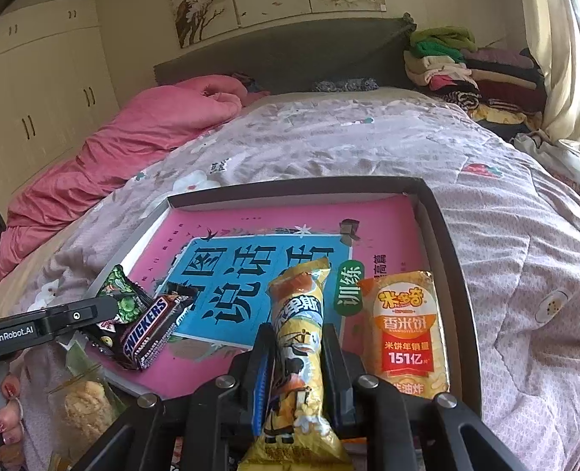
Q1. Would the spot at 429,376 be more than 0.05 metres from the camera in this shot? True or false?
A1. True

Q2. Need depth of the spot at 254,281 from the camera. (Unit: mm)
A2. I'd estimate 198 millimetres.

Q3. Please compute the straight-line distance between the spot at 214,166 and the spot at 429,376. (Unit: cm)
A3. Around 43.0 centimetres.

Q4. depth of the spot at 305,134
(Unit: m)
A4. About 0.544 metres.

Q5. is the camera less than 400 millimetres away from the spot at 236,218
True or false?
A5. True

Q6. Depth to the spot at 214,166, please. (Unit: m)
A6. 0.426 metres.

